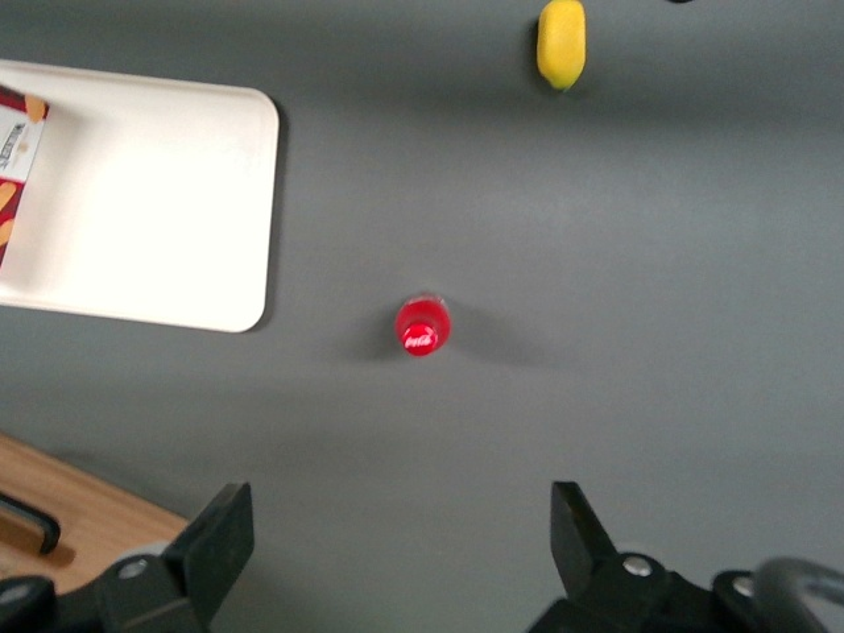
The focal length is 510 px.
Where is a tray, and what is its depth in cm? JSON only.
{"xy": [147, 198], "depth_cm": 56.5}
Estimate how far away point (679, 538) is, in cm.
59.6
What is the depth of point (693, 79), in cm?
54.4
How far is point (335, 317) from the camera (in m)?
0.575
